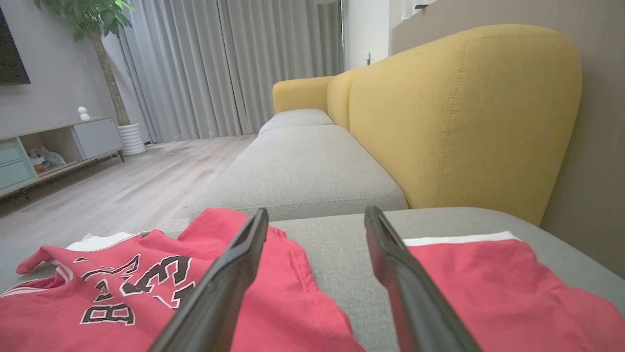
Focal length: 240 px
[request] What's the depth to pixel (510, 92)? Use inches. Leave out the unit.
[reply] 17.3
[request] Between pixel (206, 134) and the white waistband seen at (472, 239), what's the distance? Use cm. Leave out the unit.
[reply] 378.2
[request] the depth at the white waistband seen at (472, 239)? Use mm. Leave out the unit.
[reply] 267
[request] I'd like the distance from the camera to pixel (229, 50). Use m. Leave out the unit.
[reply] 3.103
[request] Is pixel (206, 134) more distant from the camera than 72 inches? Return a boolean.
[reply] True
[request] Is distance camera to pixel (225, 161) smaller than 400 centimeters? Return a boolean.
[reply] True
